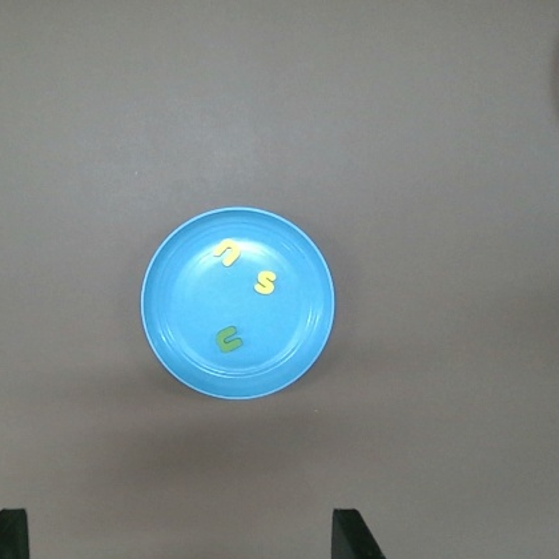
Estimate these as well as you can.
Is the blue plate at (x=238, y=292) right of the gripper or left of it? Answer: Right
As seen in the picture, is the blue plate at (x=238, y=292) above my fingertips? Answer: Yes
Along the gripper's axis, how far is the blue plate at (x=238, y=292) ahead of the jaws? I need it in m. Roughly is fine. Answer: 0.39 m
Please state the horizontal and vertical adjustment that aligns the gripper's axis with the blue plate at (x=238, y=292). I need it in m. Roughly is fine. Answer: 0.04 m to the right, 0.06 m up
